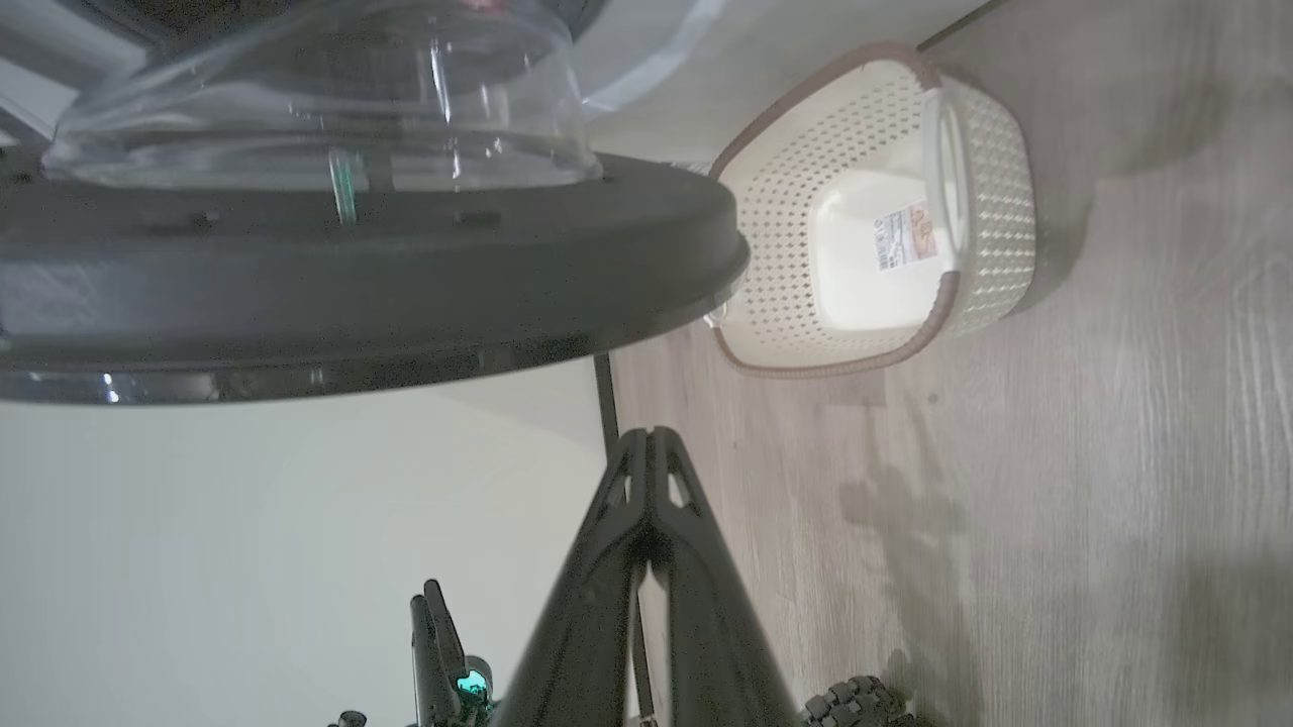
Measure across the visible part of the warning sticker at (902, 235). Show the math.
True size ≈ 6.0 cm
Edges: (896, 212), (911, 264)
Apparent size = √((911 − 896)² + (264 − 212)²) = 54 px
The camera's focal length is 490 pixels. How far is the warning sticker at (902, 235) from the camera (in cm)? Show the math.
Depth = focal length × true size ÷ apparent size = 490 × 6.0 ÷ 54 = 54.4 cm
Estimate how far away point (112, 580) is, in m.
0.887
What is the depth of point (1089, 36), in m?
0.364
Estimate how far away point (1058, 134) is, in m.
0.395
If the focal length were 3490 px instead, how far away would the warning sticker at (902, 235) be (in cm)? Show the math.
Depth = focal length × true size ÷ apparent size = 3490 × 6.0 ÷ 54 = 387.8 cm
